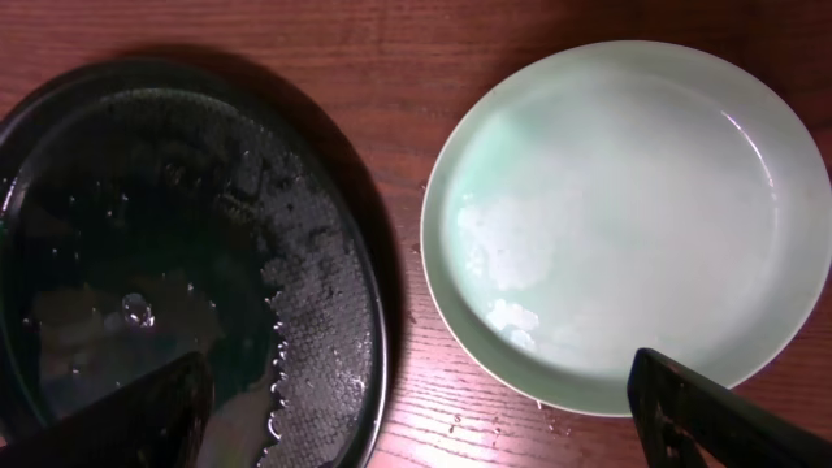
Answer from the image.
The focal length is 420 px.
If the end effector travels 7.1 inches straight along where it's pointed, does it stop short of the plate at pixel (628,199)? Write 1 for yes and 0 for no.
0

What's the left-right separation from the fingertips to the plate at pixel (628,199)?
It comes to 114 millimetres to the right.

